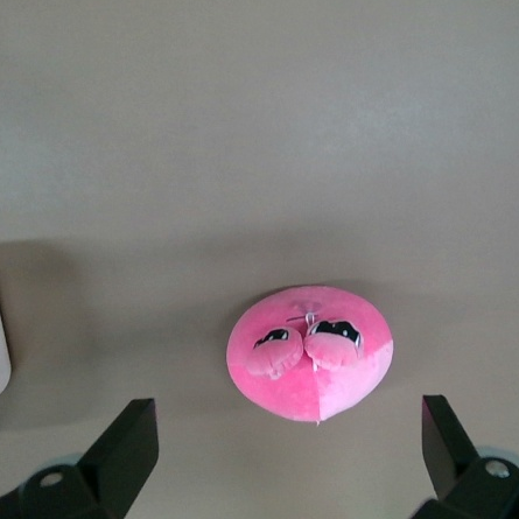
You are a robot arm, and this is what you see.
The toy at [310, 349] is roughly 17.7cm across.
